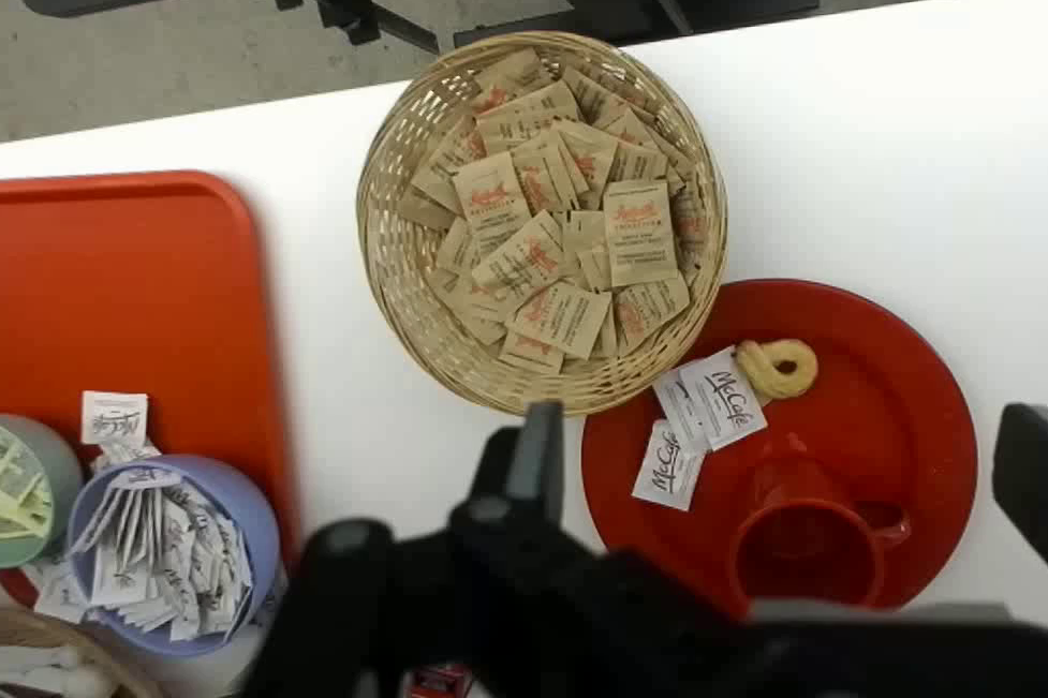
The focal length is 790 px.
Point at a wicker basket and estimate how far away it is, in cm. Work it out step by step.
Position in the image: (390, 283)
Edge pixels: (357, 224), (726, 224)
Apparent size = 726 - 357 = 369 px
Physical size: about 21.7 cm
Depth = focal length * physical size / apparent size = 790 * 21.7 / 369 = 46.5 cm
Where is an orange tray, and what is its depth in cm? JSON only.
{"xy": [102, 283], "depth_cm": 59.7}
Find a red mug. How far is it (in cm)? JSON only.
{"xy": [809, 551], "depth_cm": 54.9}
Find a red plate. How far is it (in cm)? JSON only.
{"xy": [905, 389], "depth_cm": 50.3}
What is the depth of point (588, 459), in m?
0.527
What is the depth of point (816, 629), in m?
0.093
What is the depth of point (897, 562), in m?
0.534
